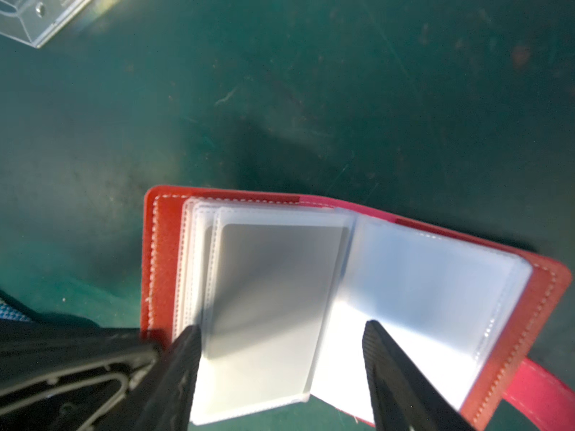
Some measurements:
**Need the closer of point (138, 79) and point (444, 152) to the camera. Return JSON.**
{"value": "point (444, 152)"}

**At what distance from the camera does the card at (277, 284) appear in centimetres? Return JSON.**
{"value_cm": 9.5}

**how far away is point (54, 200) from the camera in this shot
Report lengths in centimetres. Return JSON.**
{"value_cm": 15.3}

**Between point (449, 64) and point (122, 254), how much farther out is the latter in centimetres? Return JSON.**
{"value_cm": 5.9}

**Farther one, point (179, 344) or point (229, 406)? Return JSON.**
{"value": "point (229, 406)"}

